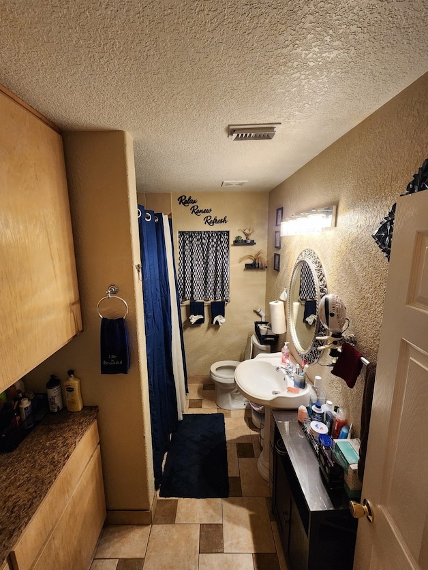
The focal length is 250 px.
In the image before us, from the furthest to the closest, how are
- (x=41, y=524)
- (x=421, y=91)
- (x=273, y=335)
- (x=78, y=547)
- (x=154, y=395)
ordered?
(x=273, y=335) → (x=154, y=395) → (x=78, y=547) → (x=41, y=524) → (x=421, y=91)

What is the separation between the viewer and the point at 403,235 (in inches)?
29.8

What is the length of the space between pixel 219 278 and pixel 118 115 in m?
2.16

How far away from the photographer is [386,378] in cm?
82

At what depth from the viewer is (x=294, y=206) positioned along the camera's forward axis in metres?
2.11

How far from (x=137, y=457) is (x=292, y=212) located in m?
2.13

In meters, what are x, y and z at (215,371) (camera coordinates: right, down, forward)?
(0.01, 1.01, 2.97)

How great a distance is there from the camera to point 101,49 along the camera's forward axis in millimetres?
712

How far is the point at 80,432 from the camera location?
138cm

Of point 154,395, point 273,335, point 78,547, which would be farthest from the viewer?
point 273,335

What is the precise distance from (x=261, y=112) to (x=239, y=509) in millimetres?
2449

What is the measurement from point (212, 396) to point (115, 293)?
87.0 inches

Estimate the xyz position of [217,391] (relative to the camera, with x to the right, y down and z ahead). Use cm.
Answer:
(4, 123, 292)

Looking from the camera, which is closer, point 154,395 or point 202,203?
point 154,395

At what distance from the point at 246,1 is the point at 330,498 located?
1728 mm

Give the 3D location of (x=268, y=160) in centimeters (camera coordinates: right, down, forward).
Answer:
(38, -86, 176)

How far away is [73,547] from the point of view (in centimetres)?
128

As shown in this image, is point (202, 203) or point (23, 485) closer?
point (23, 485)

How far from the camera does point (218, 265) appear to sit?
307 centimetres

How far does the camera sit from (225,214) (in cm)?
299

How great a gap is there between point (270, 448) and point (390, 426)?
1.46 m

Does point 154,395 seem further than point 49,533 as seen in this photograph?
Yes

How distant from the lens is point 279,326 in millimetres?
2395
